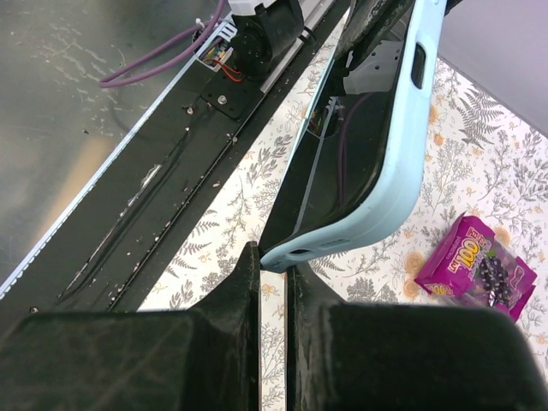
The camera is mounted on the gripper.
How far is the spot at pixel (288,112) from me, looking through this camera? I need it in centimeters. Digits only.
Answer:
56.0
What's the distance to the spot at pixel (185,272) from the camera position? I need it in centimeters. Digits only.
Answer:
48.6
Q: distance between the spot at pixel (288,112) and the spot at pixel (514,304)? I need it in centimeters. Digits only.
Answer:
46.2
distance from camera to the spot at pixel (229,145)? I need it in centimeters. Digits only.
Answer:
53.2
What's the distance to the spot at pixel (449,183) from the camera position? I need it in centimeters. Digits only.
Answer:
59.9
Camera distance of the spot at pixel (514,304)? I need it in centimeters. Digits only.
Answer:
50.5
